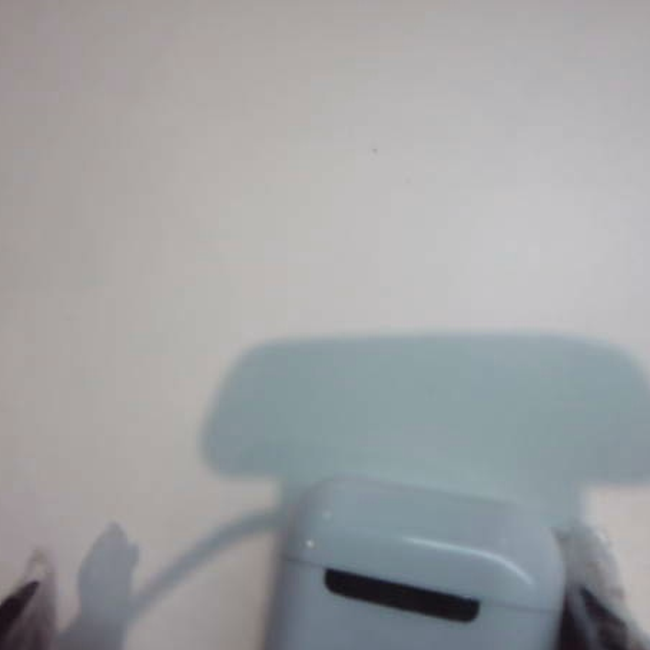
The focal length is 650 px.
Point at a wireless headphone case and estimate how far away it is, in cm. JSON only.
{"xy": [415, 594], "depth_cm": 9.1}
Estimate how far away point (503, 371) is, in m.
0.118
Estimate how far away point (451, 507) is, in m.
0.098
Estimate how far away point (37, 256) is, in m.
0.151
